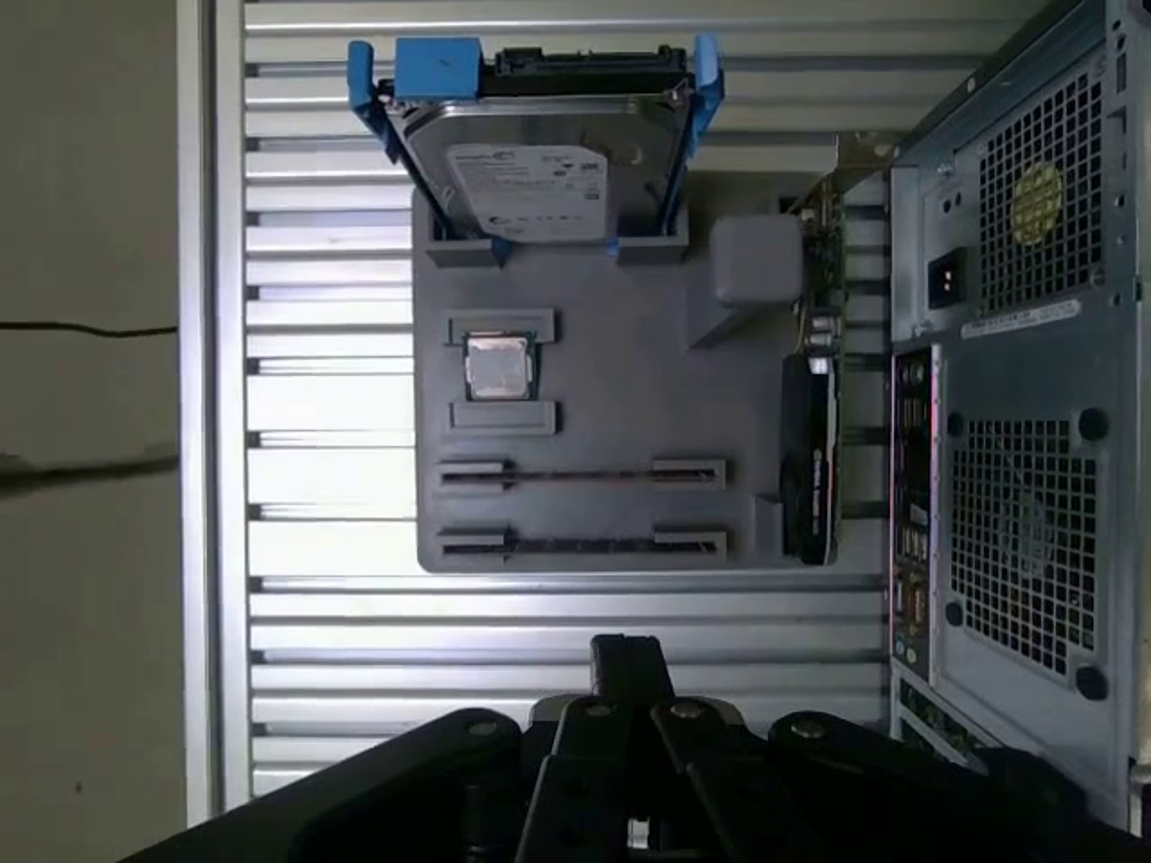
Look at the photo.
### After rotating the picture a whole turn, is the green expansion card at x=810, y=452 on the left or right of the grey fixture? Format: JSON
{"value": "right"}

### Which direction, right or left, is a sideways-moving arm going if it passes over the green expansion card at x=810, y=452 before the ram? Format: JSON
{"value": "left"}

